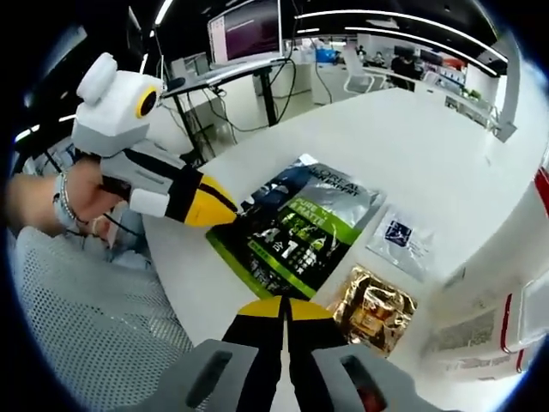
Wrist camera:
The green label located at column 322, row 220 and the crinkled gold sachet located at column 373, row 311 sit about 9.0 centimeters from each other.
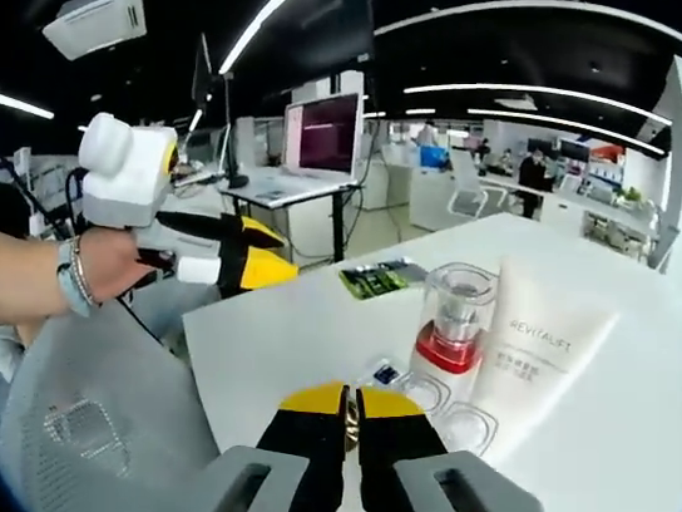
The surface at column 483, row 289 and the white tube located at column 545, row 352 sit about 4.8 centimeters from each other.
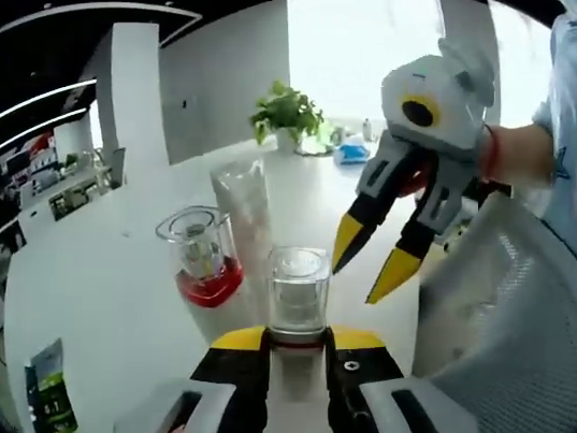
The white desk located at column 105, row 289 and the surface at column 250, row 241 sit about 33.0 centimeters from each other.
